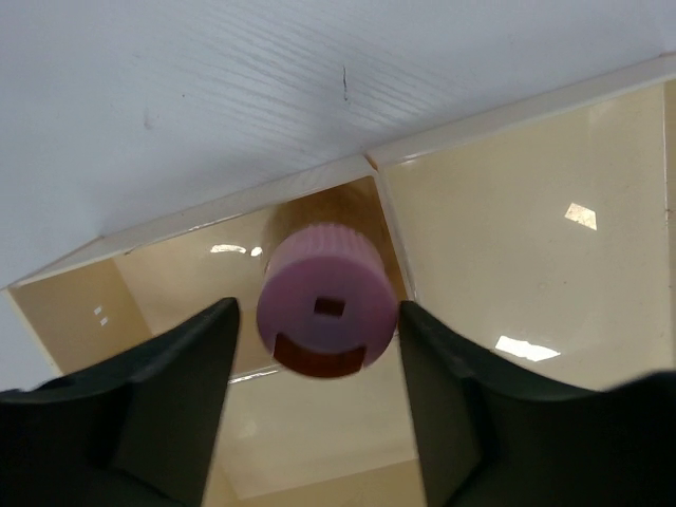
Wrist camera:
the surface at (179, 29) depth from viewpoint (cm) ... 21
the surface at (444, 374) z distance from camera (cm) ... 9
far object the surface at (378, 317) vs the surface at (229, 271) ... surface at (229, 271)
